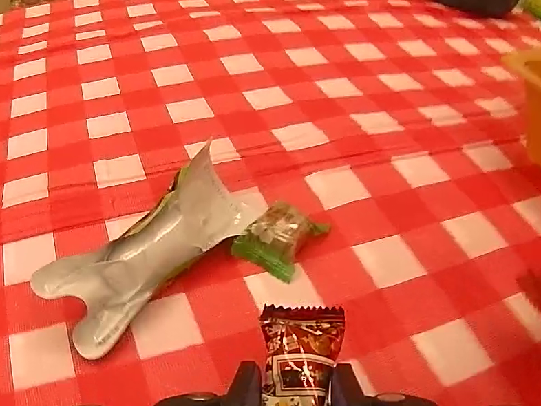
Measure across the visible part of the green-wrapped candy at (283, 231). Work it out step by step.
Actual size ≈ 3.2 cm
Opposite edges: (258, 265), (299, 211)
Size in the image = √((299 - 258)² + (265 - 211)²) = 68 px
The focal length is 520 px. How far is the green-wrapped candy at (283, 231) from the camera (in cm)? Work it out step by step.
Depth = focal length · actual size / size in the image = 520 · 3.2 / 68 = 24.5 cm
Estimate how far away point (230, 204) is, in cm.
25.3
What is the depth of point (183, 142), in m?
0.298
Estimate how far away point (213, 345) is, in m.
0.203
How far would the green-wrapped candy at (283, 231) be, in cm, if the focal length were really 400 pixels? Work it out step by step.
Depth = focal length · actual size / size in the image = 400 · 3.2 / 68 = 18.8 cm
